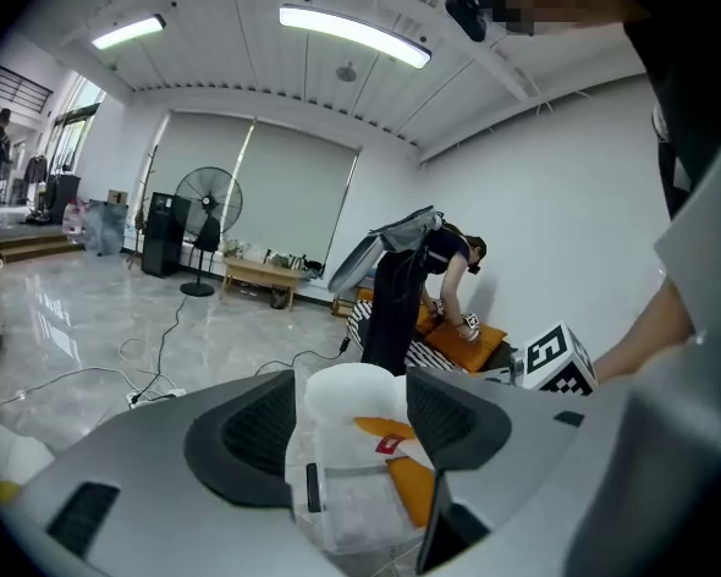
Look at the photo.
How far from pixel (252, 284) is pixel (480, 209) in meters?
3.01 m
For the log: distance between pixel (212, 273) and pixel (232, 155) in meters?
1.82 m
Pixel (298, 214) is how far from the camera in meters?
2.52 m
